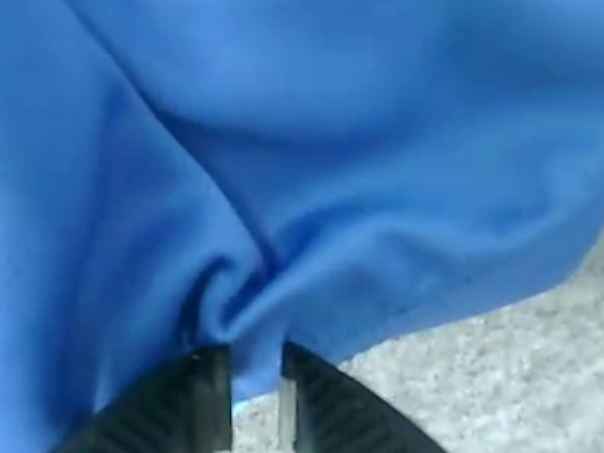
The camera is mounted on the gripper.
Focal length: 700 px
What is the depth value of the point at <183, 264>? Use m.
That's 0.100 m.

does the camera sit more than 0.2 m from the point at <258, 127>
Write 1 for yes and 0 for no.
0

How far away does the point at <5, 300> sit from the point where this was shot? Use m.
0.074 m from the camera.

